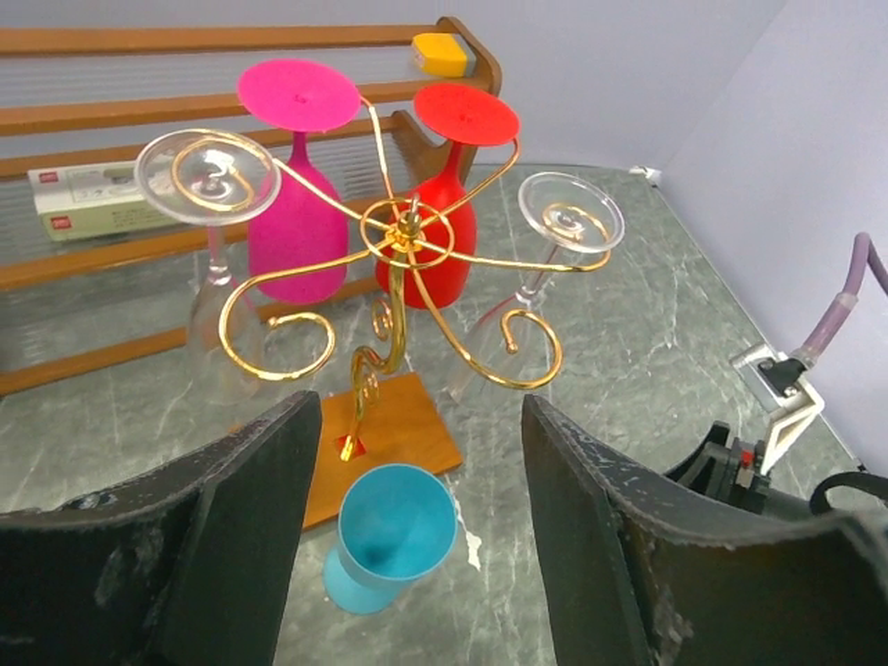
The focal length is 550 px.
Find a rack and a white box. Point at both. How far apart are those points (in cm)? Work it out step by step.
Rack: at (32, 276), depth ≈ 42.0 cm
White box: at (90, 200), depth ≈ 43.3 cm
Offset in the image plane ≈ 7.3 cm
Depth offset = 43.3 − 42.0 = 1.3 cm
Distance = √(offset in the image plane² + depth offset²) = √(7.3² + 1.3²) = 7.4 cm
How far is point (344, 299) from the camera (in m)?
0.686
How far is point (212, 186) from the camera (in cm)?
27.5
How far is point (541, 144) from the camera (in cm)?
95.9
